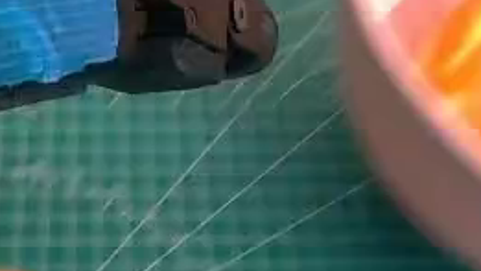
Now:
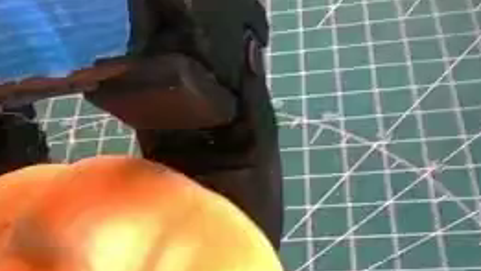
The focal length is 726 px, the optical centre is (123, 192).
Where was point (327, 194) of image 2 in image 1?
[114, 256]
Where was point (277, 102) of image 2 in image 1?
[81, 174]
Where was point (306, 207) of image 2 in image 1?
[100, 266]
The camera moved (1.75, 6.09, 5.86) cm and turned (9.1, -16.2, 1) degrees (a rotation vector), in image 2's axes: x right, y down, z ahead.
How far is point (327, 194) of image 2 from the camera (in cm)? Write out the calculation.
Match in image 1: (114, 256)
Lens distortion: small
Corrected for the turn = (114, 256) rotated by (-9.1, 16.2, -1) degrees = (330, 379)
Parallax in y = 379 - 194 = 185 px
Pixels from centre = 379 - 192 = 187 px
Depth = (focal length · move down - pixels from centre · move ahead) / parallax = (726 · 6.09 - 187 · 5.86) / 185 = (4421.34 - 1095.82) / 185 = 3325.52 / 185 = 18.0 cm
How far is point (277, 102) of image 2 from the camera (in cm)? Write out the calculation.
Match in image 1: (81, 174)
Lens distortion: small
Corrected for the turn = (81, 174) rotated by (-9.1, 16.2, -1) degrees = (291, 291)
Parallax in y = 291 - 102 = 189 px
Pixels from centre = 291 - 192 = 99 px
Depth = (focal length · move down - pixels from centre · move ahead) / parallax = (726 · 6.09 - 99 · 5.86) / 189 = (4421.34 - 580.14) / 189 = 3841.2 / 189 = 20.3 cm
